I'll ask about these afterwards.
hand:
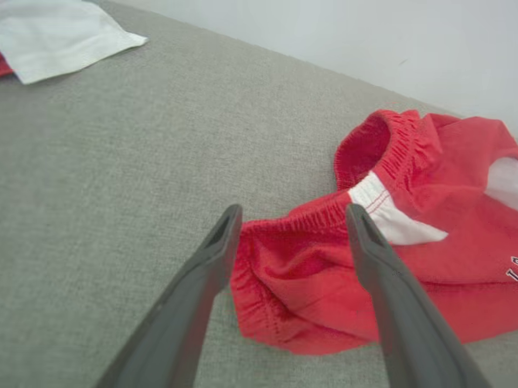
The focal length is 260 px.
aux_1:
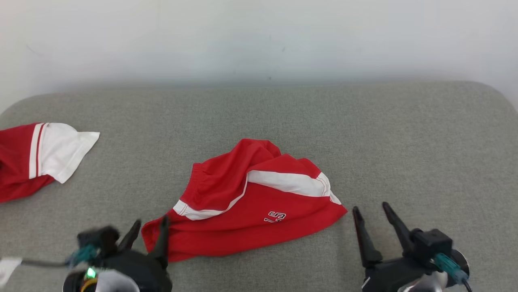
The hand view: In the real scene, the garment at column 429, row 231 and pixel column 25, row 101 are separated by 0.293 metres, point to point.
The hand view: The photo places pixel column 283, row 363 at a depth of 0.135 metres.
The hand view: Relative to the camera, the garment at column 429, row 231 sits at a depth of 0.148 metres.
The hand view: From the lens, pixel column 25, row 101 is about 0.203 metres away.
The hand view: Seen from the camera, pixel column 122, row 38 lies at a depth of 0.261 metres.
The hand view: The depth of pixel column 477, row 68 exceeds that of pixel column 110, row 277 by 0.330 metres.
